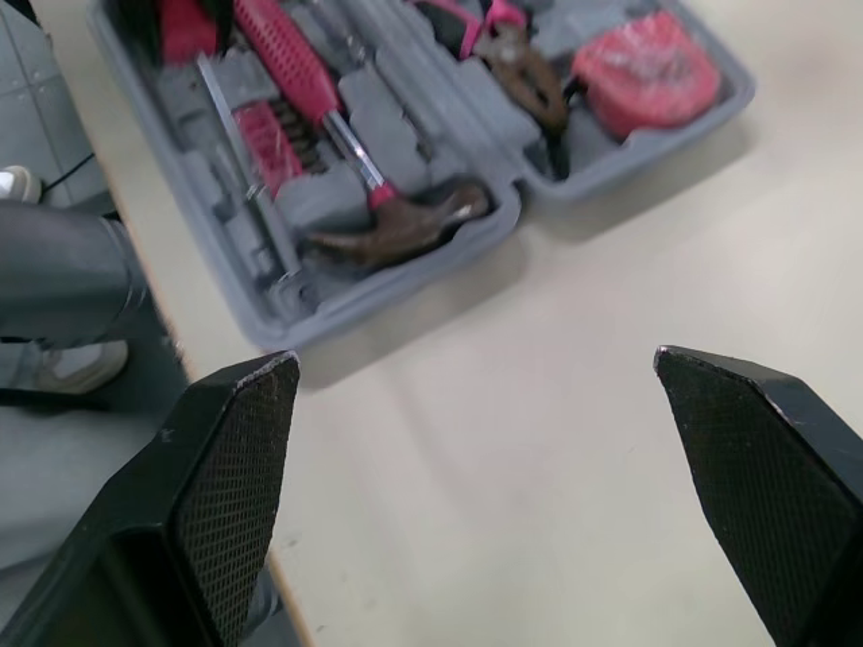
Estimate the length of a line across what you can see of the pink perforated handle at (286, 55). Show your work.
Actual size ~ 2.1 cm
Edge pixels: (267, 68), (306, 42)
Size in the image = sqrt((306 - 267)**2 + (68 - 42)**2) = 47 px
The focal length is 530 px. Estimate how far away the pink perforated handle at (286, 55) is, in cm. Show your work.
Depth = focal length * actual size / size in the image = 530 * 2.1 / 47 = 23.7 cm
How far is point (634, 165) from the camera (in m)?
0.211
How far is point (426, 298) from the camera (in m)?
0.204
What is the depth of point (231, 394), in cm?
7.2
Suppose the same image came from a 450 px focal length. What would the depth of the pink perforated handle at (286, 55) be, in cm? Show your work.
Depth = focal length * actual size / size in the image = 450 * 2.1 / 47 = 20.1 cm
